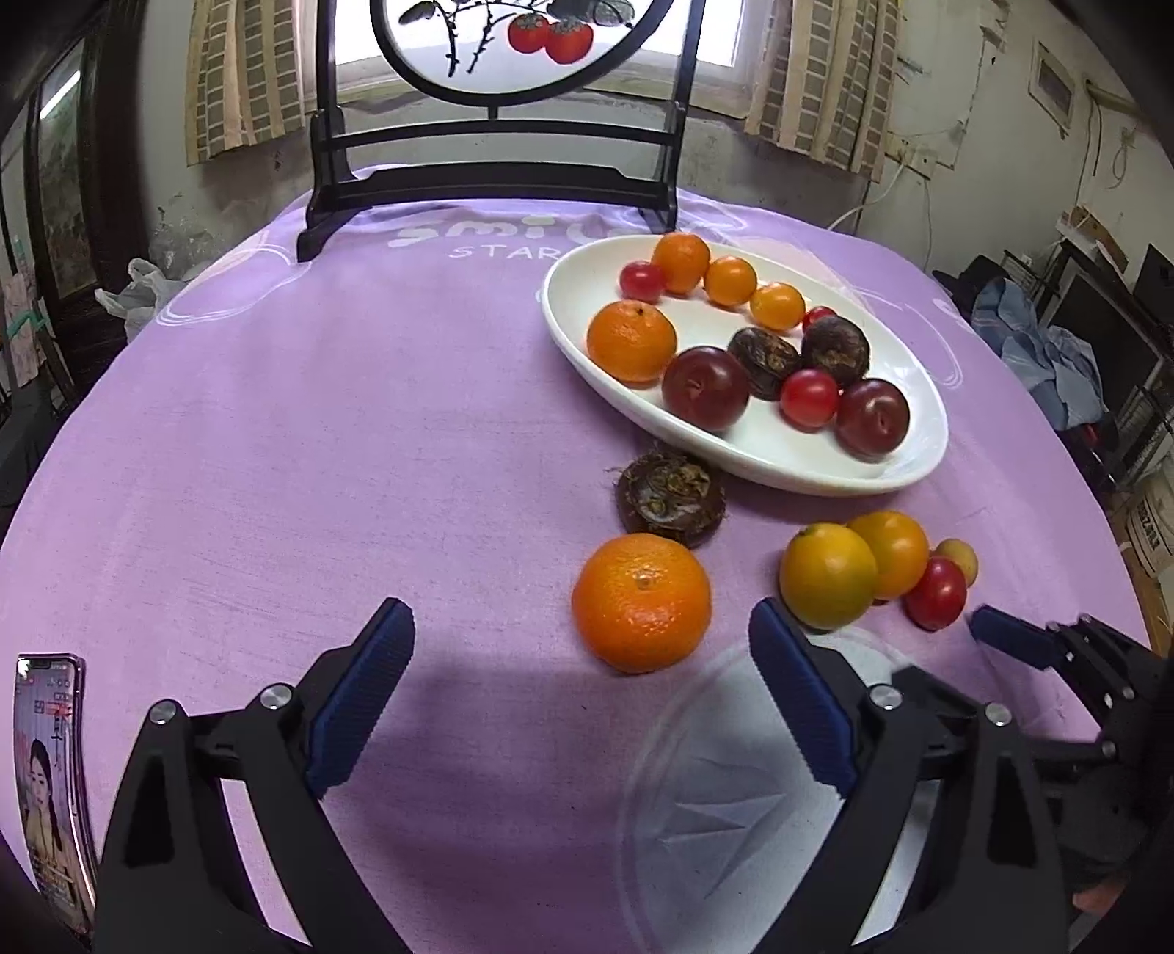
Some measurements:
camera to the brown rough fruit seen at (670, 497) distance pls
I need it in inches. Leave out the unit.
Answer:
6.4
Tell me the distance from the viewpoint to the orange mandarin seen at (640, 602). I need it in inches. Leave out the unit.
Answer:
4.8
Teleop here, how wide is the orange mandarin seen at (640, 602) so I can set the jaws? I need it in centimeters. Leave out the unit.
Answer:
4.3
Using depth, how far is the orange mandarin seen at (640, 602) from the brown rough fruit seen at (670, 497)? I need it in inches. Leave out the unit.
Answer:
2.1
